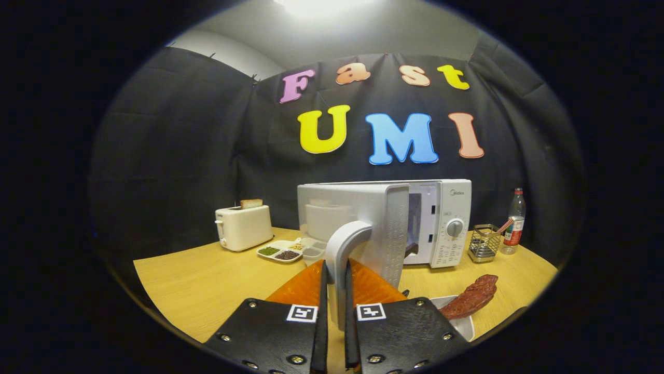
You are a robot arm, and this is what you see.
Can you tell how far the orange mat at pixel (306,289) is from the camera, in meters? ~0.091 m.
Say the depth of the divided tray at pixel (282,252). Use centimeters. ~46.0 cm.
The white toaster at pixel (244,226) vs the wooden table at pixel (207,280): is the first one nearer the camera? Nope.
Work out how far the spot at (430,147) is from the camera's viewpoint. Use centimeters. ~66.9 cm.
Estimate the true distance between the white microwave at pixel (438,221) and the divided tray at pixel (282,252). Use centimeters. ~42.3 cm.
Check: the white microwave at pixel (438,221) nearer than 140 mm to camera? Nope.
